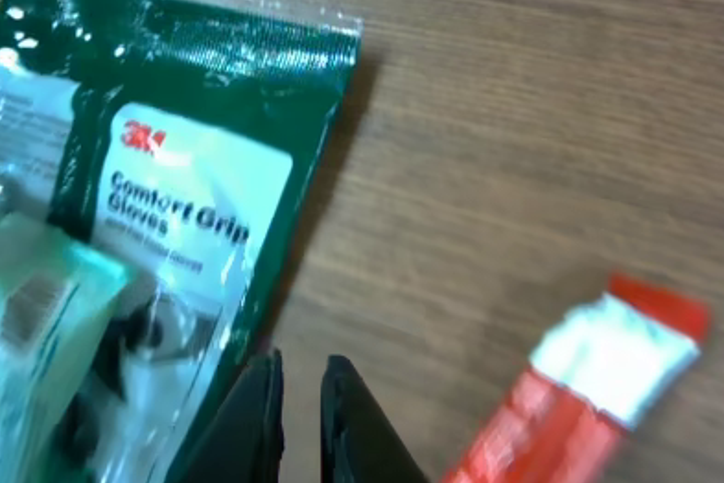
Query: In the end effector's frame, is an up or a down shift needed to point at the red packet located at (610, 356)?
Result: down
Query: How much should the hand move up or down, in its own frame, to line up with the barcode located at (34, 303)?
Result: 3.5 centimeters down
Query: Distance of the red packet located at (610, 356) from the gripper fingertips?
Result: approximately 9.0 centimeters
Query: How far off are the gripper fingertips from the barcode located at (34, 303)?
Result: approximately 10.6 centimeters
